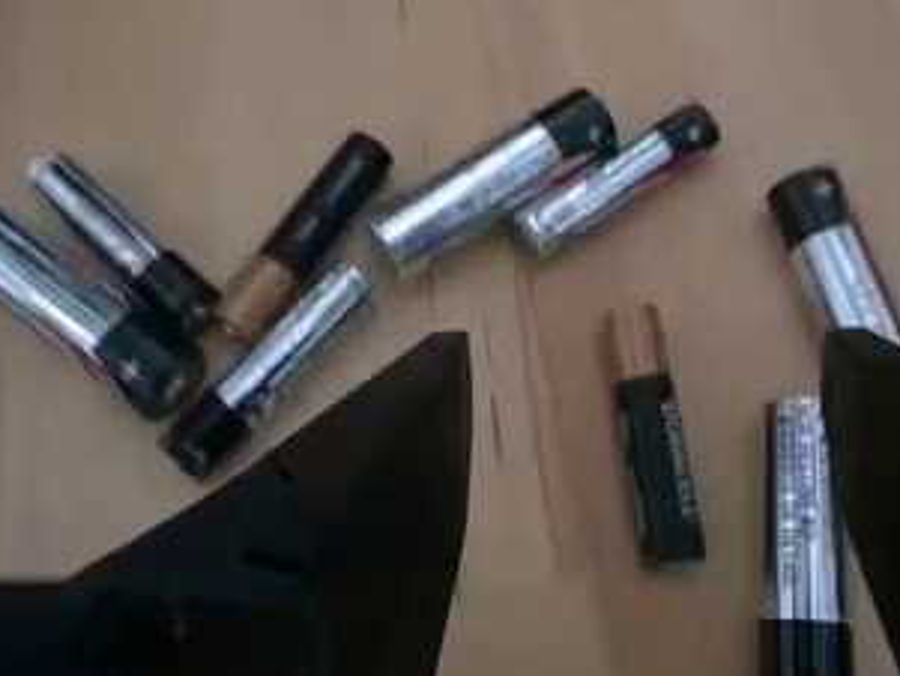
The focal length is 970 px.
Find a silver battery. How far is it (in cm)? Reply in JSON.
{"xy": [799, 515], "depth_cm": 15.5}
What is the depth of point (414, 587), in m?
0.080
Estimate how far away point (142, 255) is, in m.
0.170
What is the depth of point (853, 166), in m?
0.193
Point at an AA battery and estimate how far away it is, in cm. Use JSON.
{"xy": [70, 306], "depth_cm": 16.1}
